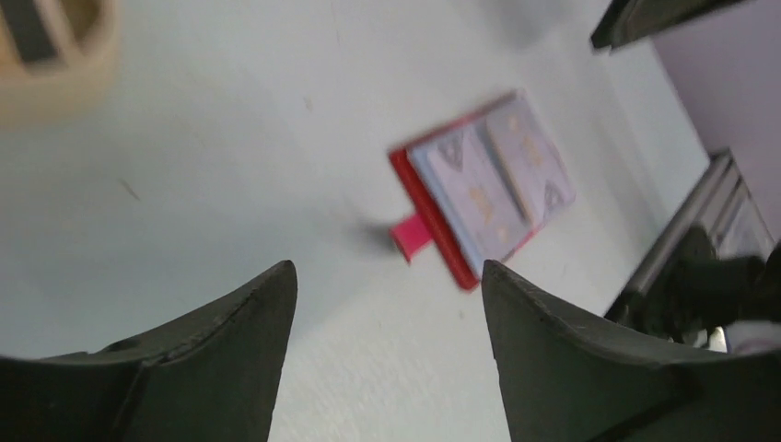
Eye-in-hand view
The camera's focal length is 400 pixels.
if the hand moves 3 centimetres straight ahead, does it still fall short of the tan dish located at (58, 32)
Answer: Yep
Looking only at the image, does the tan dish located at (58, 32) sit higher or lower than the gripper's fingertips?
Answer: Higher
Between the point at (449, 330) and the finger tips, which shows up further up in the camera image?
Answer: The finger tips
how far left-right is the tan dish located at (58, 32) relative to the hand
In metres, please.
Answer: left 0.125
